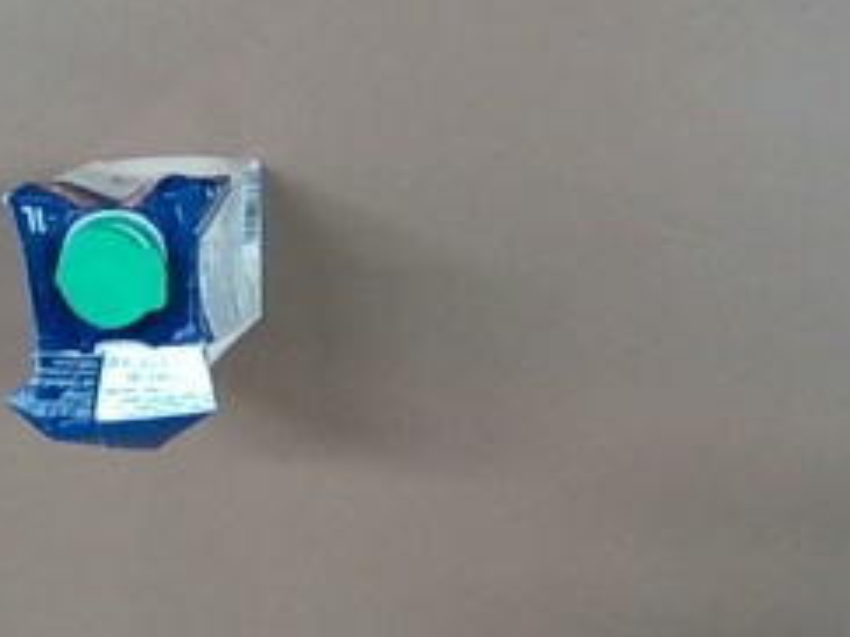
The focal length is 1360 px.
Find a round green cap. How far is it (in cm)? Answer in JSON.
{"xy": [117, 250], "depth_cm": 39.4}
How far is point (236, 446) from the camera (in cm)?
60.5
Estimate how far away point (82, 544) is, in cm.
61.0
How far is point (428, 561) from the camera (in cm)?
61.1
